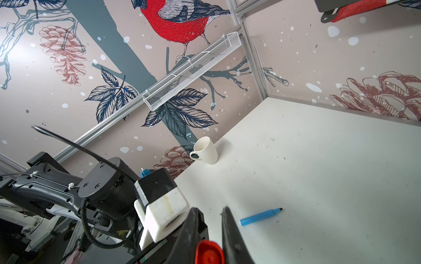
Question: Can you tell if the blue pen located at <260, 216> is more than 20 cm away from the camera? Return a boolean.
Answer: True

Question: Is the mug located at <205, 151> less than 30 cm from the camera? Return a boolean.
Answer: False

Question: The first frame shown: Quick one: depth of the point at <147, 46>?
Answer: It's 57.9 cm away.

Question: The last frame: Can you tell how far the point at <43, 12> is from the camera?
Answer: The point at <43, 12> sits about 44.5 cm away.

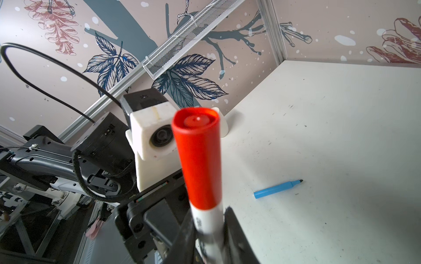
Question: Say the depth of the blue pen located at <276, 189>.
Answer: I'd say 36.3 cm.

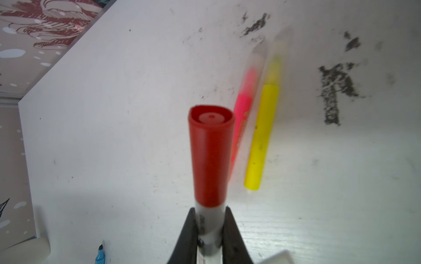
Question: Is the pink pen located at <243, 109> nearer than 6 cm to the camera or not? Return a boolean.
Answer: False

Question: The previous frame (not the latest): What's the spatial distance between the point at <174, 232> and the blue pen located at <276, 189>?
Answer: ~32.5 cm

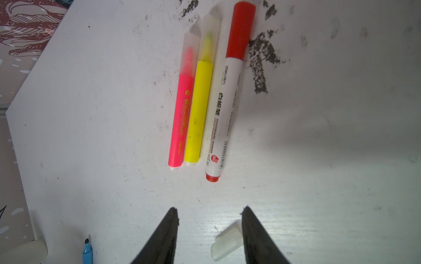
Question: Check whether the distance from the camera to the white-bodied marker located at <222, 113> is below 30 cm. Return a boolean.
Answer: True

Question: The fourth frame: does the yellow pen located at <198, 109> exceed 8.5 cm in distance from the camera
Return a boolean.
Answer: True

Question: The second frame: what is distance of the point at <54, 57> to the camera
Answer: Around 47.0 cm.

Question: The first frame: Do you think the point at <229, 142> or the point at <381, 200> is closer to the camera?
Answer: Should be the point at <381, 200>.

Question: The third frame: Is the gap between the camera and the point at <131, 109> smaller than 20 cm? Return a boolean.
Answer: False

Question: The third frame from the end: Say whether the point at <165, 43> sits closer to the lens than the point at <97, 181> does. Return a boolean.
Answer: False

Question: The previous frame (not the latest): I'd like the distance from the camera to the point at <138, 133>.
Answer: About 23.2 cm from the camera.

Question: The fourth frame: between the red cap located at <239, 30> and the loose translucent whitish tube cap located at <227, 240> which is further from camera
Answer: The loose translucent whitish tube cap, by depth.

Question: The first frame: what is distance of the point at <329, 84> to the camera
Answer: Roughly 54.7 cm.

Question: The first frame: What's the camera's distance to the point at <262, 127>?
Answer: 66.4 cm from the camera.

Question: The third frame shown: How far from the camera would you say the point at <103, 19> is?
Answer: Roughly 26.0 cm from the viewpoint.

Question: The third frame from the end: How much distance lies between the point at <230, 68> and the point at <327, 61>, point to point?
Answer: That's roughly 38.6 cm.

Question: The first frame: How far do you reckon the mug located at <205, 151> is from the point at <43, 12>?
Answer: About 65.2 cm.

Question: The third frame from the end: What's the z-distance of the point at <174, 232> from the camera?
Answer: The depth is 10.9 cm.

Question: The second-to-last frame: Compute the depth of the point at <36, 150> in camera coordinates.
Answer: Roughly 44.2 cm from the viewpoint.

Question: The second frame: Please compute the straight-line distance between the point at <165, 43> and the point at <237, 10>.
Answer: The distance is about 33.6 cm.

